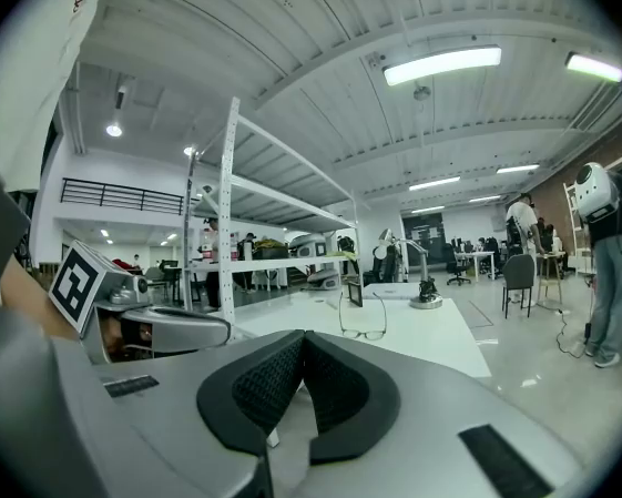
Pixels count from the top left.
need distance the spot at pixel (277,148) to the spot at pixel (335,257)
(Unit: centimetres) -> Around 104.1 centimetres.
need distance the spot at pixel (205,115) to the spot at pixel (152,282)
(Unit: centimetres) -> Around 349.2 centimetres.
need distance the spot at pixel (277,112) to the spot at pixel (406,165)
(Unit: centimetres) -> Around 284.8 centimetres.
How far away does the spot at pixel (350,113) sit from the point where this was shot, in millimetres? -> Around 1843 millimetres.
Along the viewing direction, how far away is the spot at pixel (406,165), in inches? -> Around 122.9 inches.
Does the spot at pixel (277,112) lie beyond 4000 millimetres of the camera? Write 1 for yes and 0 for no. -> 0
